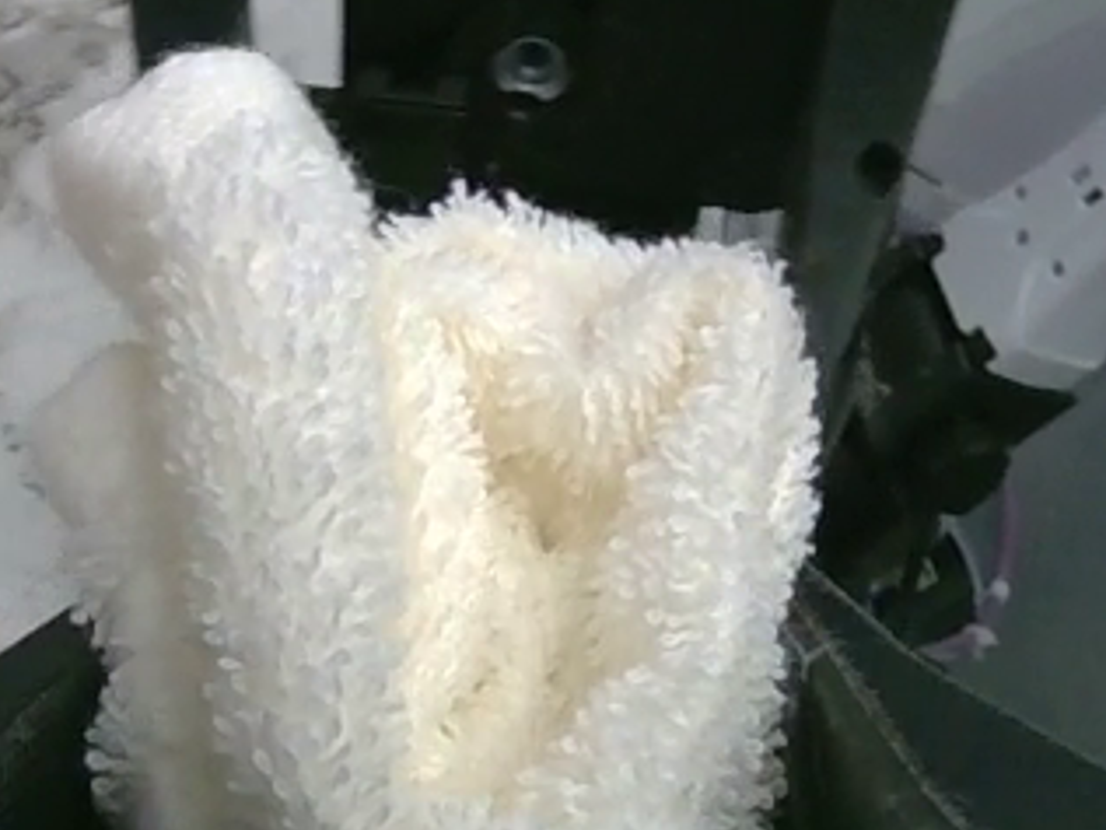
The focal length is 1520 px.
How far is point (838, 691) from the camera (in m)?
0.102
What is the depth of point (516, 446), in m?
0.109
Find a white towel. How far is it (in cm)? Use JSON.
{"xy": [425, 467], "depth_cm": 10.5}
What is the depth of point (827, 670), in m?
0.106
